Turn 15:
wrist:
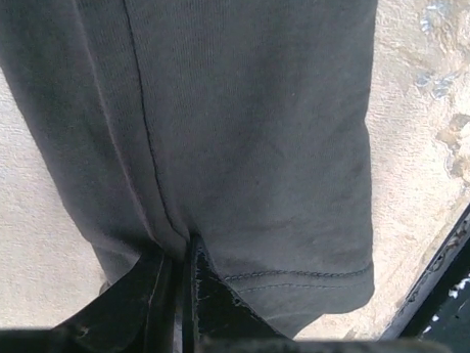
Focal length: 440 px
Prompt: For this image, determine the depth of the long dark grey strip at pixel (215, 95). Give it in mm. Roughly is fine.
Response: Roughly 116 mm.

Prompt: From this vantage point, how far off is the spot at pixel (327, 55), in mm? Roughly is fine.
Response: Roughly 116 mm.

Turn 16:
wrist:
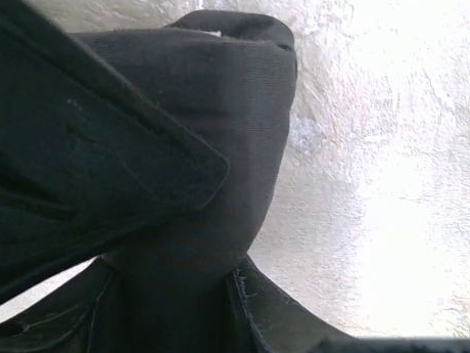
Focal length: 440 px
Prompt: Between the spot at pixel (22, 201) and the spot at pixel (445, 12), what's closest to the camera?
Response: The spot at pixel (22, 201).

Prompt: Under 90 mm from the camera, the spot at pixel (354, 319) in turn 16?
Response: No.

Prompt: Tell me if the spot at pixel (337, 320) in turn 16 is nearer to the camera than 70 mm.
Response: No.

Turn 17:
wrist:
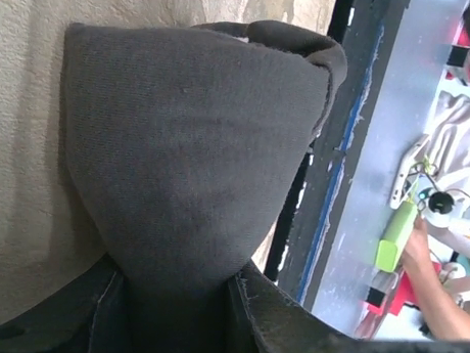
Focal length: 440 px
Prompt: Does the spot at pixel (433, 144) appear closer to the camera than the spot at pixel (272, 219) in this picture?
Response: No.

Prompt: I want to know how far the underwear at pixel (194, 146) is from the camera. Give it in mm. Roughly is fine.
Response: Roughly 97 mm.

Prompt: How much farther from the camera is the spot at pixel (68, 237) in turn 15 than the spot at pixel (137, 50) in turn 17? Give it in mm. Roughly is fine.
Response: 51 mm.

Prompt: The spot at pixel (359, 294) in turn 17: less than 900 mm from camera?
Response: Yes.

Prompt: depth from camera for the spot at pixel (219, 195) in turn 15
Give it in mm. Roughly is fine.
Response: Roughly 133 mm.

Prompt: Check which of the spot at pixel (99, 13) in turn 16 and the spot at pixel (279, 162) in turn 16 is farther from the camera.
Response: The spot at pixel (99, 13) in turn 16.

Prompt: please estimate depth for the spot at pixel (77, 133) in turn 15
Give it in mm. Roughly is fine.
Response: Roughly 113 mm.

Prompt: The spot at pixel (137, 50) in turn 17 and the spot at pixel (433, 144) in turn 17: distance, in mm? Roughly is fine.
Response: Roughly 1088 mm.

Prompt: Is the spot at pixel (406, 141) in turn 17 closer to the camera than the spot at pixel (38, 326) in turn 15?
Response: No.

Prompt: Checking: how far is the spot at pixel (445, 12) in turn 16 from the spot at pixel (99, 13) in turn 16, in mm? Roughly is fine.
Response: Roughly 105 mm.

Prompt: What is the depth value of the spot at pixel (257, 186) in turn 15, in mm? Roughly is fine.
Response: Roughly 134 mm.

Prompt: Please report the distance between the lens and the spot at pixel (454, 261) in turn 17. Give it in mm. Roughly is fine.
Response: Roughly 1113 mm.

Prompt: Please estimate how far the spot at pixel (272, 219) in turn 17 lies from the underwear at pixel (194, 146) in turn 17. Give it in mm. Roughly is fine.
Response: Roughly 32 mm.

